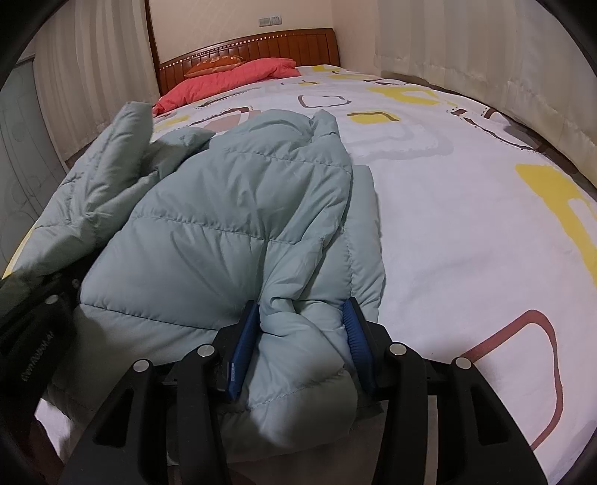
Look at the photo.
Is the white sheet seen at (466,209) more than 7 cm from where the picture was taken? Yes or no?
yes
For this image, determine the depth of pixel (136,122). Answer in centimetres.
9.9
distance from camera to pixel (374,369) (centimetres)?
6.8
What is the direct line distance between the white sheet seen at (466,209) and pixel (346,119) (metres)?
0.248
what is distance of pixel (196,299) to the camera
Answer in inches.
3.7
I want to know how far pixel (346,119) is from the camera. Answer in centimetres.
32.0
